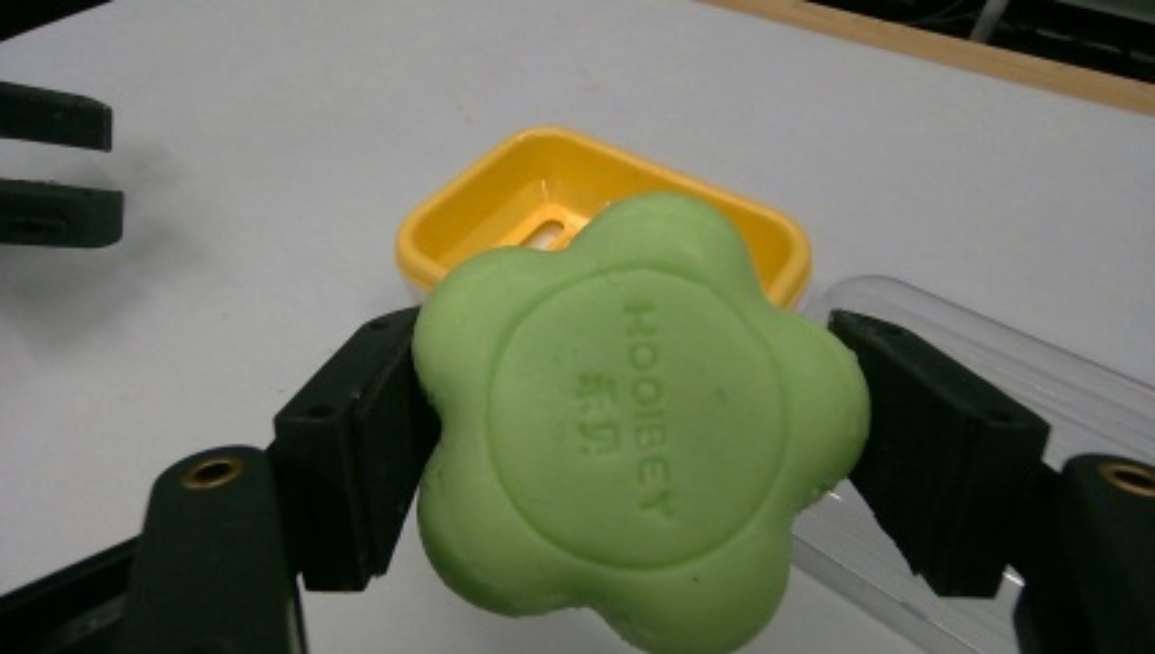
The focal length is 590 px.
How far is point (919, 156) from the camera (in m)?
0.276
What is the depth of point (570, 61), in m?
0.344
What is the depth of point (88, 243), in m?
0.224
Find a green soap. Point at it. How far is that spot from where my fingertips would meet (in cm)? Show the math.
Where the fingertips would meet: at (623, 361), depth ~ 11.2 cm
Green soap: at (652, 401), depth ~ 6.8 cm
Ahead = object depth - fingertip depth = 6.8 - 11.2 = -4.4 cm
Right of the fingertips ~ 0.0 cm
Down from the fingertips ~ 0.2 cm
Total distance = sqrt(ahead**2 + right**2 + down**2) = sqrt((-4.4)**2 + 0.0**2 + 0.2**2) = 4.4 cm
